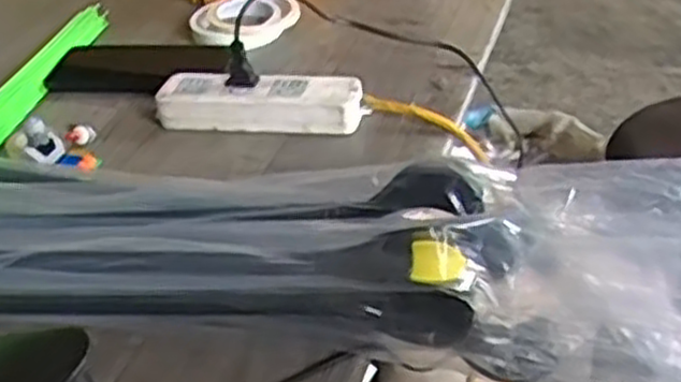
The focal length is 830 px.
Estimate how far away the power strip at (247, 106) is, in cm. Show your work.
Edge pixels: (154, 102), (364, 107)
Physical size ≈ 17.9 cm
Size in pixels = √((364 − 154)² + (107 − 102)²) = 210 px
Distance from the camera = focal length × physical size / size in pixels = 830 × 17.9 / 210 = 70.7 cm
